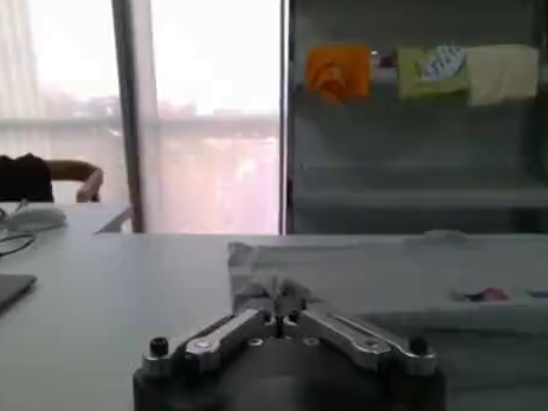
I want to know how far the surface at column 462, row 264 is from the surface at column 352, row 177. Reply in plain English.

The actual distance between the surface at column 462, row 264 and the surface at column 352, row 177 is close to 90.3 cm.

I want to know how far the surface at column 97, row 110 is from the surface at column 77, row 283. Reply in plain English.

The actual distance between the surface at column 97, row 110 and the surface at column 77, row 283 is close to 151.0 cm.

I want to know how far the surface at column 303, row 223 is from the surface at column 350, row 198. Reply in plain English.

The actual distance between the surface at column 303, row 223 and the surface at column 350, row 198 is close to 43.3 cm.

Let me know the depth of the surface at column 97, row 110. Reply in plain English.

The depth of the surface at column 97, row 110 is 176.5 cm.

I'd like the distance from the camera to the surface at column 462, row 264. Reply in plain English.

The range from the camera to the surface at column 462, row 264 is 54.3 cm.

